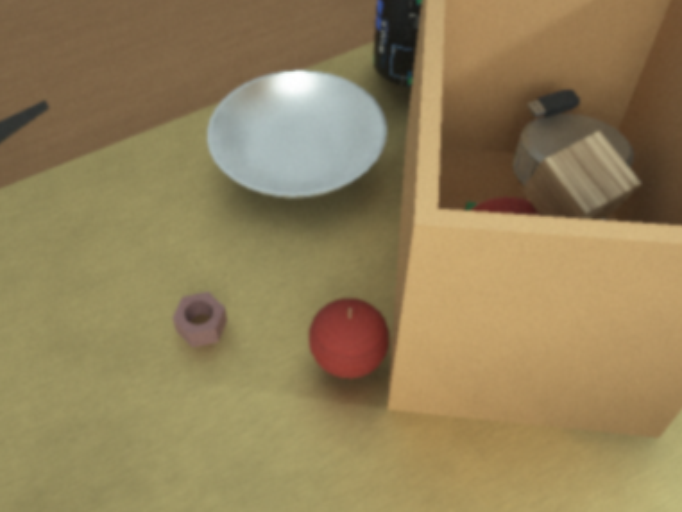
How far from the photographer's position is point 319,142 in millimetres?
791

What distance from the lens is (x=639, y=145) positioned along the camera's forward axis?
68.7 cm

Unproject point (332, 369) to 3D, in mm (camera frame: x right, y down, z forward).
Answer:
(-7, 87, 602)

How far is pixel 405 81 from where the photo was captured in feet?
2.744

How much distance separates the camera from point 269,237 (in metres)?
0.720

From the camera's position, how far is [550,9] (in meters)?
0.664

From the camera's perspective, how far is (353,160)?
76.8cm

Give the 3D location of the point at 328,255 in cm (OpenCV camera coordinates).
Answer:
(-1.2, -0.1, 70.9)

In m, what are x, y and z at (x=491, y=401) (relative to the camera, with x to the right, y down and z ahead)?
(0.109, 0.107, 0.589)

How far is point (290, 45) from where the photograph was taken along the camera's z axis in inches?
84.45

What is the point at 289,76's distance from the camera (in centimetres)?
80.9

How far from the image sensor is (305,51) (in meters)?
2.131
